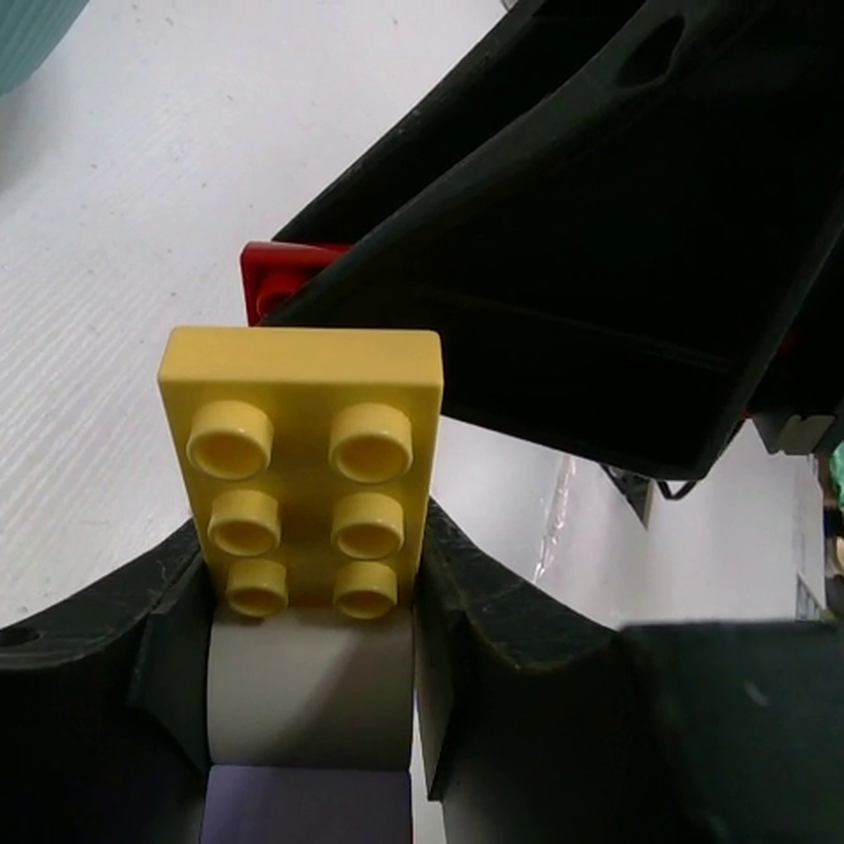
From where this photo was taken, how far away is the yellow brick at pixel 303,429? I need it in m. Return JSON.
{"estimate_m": 0.084}
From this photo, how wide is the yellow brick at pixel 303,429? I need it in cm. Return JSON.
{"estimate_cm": 3.2}
